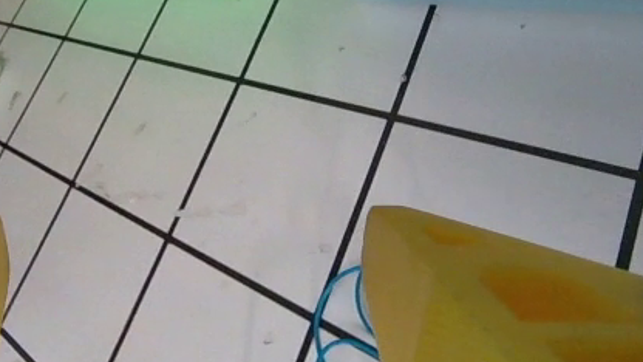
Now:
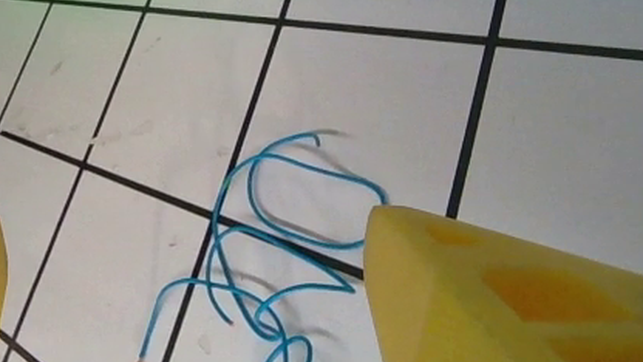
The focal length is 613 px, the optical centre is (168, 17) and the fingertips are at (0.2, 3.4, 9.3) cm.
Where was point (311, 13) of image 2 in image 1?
[428, 112]
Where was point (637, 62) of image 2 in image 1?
out of view
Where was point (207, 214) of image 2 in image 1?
[307, 315]
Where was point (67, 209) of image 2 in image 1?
[148, 283]
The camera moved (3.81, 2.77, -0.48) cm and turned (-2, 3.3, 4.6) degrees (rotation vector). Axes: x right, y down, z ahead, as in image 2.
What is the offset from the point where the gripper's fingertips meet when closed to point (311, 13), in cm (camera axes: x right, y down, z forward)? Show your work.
In image 1: (428, 112)
Lens distortion: small
Corrected for the turn = (428, 112) rotated by (2, -3.3, -4.6) degrees = (392, 69)
Parallax in x = 392 - 311 = 81 px
Pixels from centre = 392 - 168 = 224 px
Depth = (focal length · move right - pixels from centre · move ahead) / parallax = (613 · 3.81 - 224 · (-0.48)) / 81 = (2335.53 - (-107.52)) / 81 = 2443.05 / 81 = 30.2 cm
Right of the camera = (x - centre x) · depth / focal length = (311 - 168) · 30.2 / 613 = 7.0 cm
Down from the camera = (y - centre y) · depth / focal length = (13 - 17) · 30.2 / 613 = -0.2 cm
From the fingertips = (right, down, depth) - fingertips = (7.0, -0.2, 30.2) - (0.2, 3.4, 9.3) = (6.8, -3.6, 20.9) cm
If I closed now, would that point be between the fingertips? no
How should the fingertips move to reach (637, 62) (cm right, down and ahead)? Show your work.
In image 1: out of view, so can't triangulate
Estimated depth ≈ 20.5 cm
Right of the camera ≈ 15.9 cm
Down from the camera ≈ 1.5 cm
From the fingertips = (right, down, depth) - fingertips = (15.9, 1.5, 20.5) - (0.2, 3.4, 9.3) = (15.7, -1.9, 11.2) cm
If I closed now, would that point be between the fingertips? no
